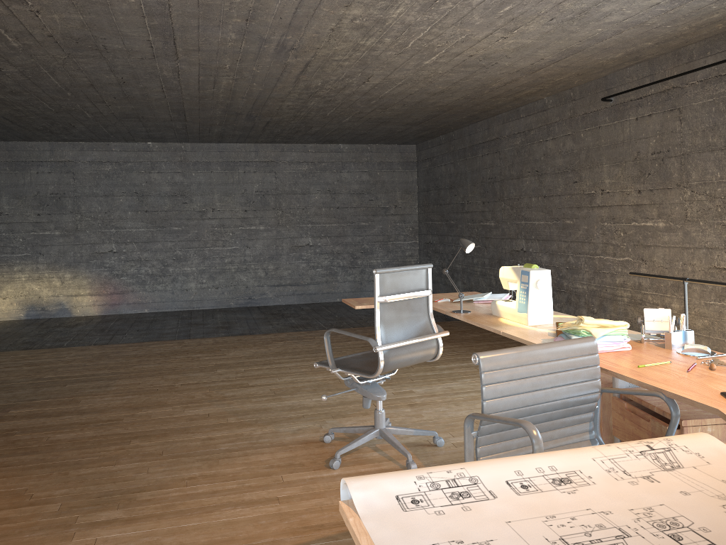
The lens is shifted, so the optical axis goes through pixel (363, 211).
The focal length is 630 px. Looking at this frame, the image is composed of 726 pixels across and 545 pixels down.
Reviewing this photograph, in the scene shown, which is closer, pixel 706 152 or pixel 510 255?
pixel 706 152

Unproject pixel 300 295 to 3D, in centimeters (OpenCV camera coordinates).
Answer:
(-102, 136, 1015)

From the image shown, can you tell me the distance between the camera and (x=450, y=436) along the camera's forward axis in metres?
3.60

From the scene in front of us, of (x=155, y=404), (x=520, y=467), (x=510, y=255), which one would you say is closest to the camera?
(x=520, y=467)

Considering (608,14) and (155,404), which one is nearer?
(608,14)

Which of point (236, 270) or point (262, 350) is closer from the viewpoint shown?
point (262, 350)

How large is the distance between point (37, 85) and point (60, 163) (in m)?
4.09

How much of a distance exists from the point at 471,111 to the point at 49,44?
464 centimetres

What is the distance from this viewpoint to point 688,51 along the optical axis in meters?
4.72

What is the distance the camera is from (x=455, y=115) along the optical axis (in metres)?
7.70

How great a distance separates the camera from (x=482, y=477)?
4.04 feet

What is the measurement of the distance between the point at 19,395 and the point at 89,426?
116 cm

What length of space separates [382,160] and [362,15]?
671 cm

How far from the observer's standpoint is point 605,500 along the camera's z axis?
3.76ft

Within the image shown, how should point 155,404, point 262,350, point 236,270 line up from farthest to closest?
point 236,270 → point 262,350 → point 155,404

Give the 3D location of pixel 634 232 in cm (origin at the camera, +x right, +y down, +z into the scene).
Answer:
(232, 18, 536)

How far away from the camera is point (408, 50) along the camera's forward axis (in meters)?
4.66

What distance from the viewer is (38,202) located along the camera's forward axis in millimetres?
9203

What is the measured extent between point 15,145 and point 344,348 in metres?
6.17

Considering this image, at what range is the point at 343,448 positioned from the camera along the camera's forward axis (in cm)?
322

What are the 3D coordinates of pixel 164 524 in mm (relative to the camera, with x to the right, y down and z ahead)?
(-832, 1313, 2627)

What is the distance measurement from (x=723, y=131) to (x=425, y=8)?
237cm

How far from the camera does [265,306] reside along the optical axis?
9871mm
